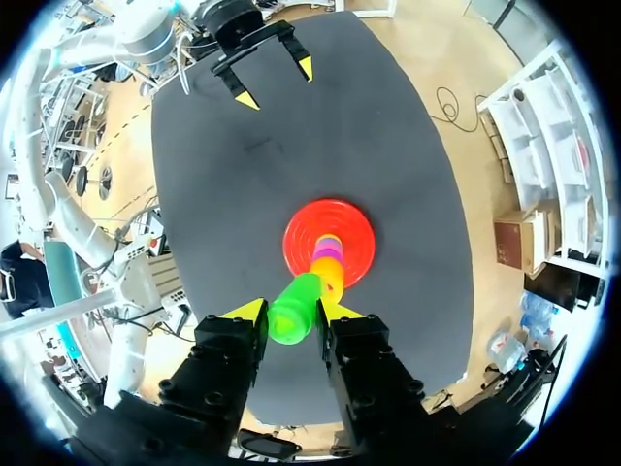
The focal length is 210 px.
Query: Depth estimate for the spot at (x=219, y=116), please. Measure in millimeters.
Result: 406 mm
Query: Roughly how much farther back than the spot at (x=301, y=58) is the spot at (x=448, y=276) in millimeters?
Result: 131 mm
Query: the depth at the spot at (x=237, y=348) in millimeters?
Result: 75 mm
